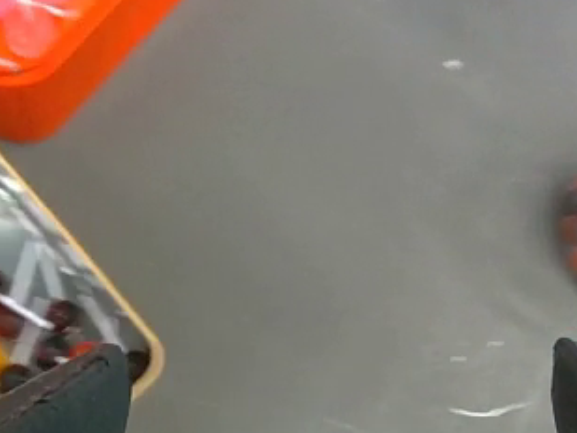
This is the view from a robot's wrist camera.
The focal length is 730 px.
Q: I'm trying to tell which is farther from the camera, the spot at (x=71, y=43) or the spot at (x=329, y=114).
A: The spot at (x=329, y=114).
Q: What's the range from the camera to the spot at (x=258, y=377)?
A: About 31.1 cm.
Q: Estimate how far from the lens the spot at (x=219, y=12) is.
A: About 36.7 cm.
Q: Find the distance between the spot at (x=495, y=254) and the spot at (x=370, y=183).
A: About 7.2 cm.
Q: Depth reading at the spot at (x=449, y=243)?
A: About 35.4 cm.
